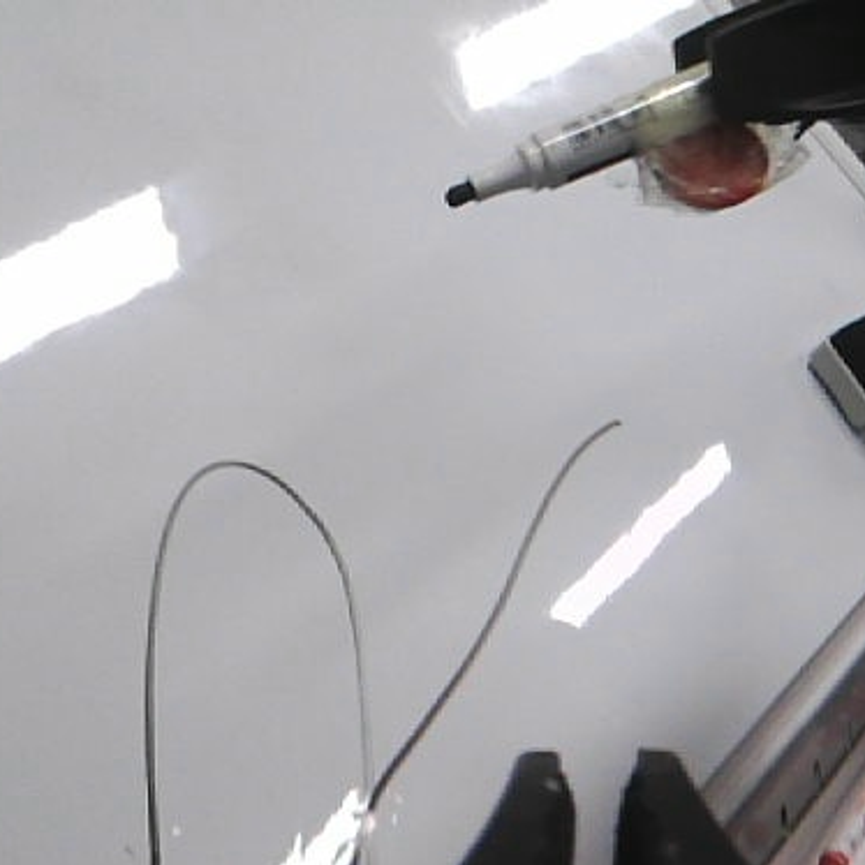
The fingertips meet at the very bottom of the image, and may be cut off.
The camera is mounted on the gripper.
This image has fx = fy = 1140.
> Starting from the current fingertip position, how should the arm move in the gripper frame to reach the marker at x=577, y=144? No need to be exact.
0 cm left, then 6 cm up, then 19 cm forward
